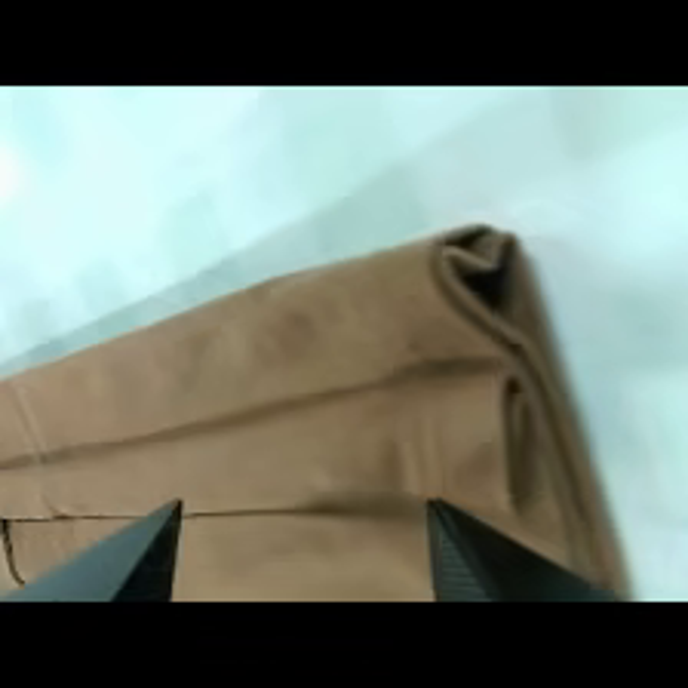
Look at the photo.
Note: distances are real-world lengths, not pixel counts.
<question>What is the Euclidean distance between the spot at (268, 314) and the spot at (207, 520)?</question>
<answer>109 mm</answer>
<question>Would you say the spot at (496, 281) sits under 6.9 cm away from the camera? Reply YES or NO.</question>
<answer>NO</answer>
